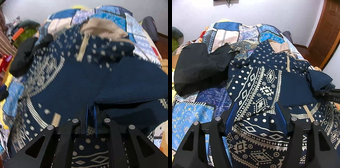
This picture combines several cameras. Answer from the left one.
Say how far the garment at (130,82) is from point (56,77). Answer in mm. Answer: roughly 171 mm
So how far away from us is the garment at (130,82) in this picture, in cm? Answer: roughly 12.0 cm
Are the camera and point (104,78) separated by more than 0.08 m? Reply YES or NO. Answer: YES
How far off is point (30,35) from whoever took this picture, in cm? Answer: roughly 113.2 cm
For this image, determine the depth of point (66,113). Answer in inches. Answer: roughly 5.7 in
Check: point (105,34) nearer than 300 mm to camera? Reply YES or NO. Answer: YES
